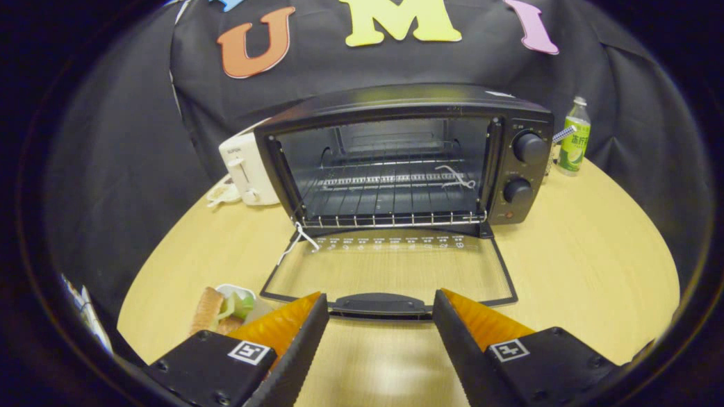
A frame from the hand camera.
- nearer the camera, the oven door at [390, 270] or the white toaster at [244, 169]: The oven door
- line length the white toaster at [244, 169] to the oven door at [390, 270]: 32.1 centimeters
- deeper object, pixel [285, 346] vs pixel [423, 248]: Pixel [423, 248]
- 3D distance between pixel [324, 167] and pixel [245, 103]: 52.2 centimeters
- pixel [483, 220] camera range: 25.0 centimeters
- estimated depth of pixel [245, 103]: 63.3 centimeters
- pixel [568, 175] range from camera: 32.0 centimeters
